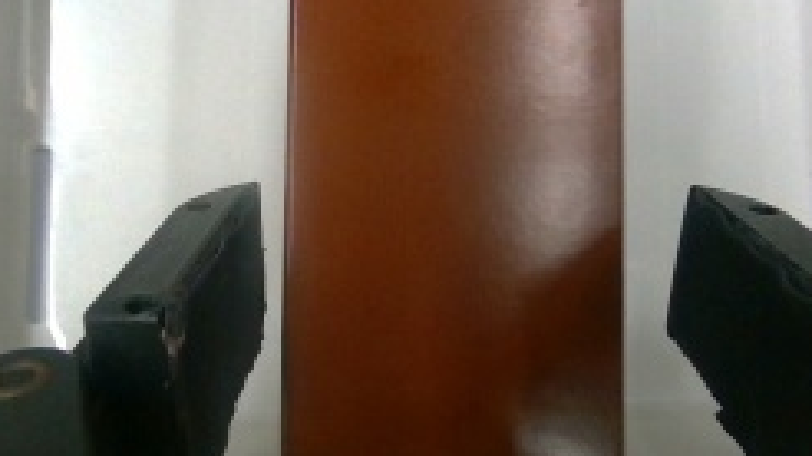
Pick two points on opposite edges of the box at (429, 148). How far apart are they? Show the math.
Real size ≈ 4.7 cm
Endpoints: (288, 148), (618, 148)
Apparent size = 618 − 288 = 330 px
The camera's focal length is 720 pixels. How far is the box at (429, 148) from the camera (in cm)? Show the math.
Distance from the camera = focal length × real size ÷ apparent size = 720 × 4.7 ÷ 330 = 10.3 cm
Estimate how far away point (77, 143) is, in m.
0.146
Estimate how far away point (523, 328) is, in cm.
10.0
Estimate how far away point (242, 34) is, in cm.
15.1
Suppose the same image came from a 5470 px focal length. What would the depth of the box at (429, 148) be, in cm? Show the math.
Distance from the camera = focal length × real size ÷ apparent size = 5470 × 4.7 ÷ 330 = 77.9 cm
